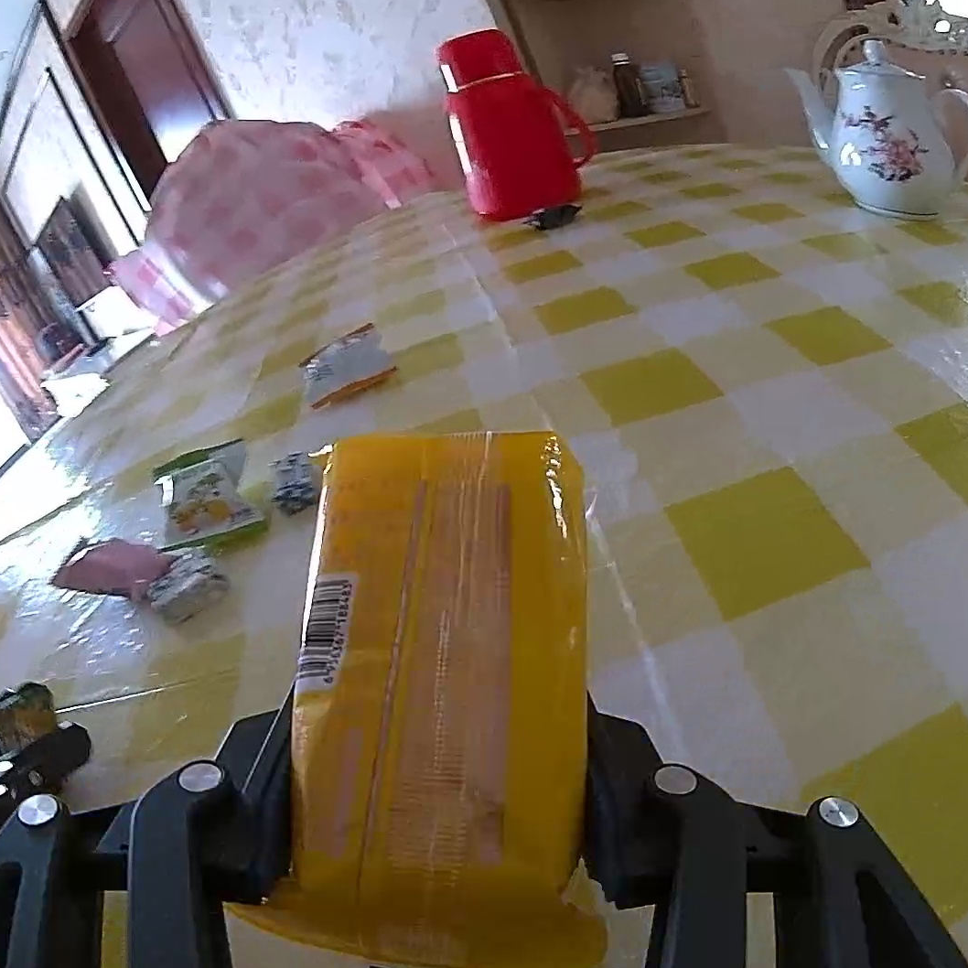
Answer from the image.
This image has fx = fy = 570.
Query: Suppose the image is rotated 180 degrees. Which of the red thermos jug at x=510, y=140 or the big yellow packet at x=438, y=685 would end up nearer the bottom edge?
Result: The red thermos jug.
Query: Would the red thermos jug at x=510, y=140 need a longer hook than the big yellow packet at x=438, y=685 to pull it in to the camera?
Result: Yes.
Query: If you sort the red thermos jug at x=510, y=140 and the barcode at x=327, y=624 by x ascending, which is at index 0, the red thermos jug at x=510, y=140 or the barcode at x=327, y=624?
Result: The barcode.
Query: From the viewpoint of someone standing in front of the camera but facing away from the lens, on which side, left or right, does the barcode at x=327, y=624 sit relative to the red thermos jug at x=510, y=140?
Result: Left.
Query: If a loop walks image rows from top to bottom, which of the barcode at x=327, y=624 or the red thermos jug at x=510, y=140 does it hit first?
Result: The red thermos jug.
